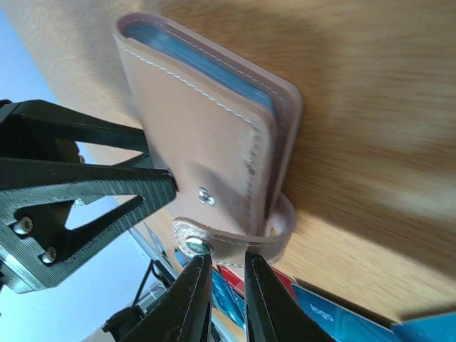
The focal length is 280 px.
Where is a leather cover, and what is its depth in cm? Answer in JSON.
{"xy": [225, 145], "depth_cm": 8.2}
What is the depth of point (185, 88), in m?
0.081
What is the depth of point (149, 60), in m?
0.087
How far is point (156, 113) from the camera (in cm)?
10.7
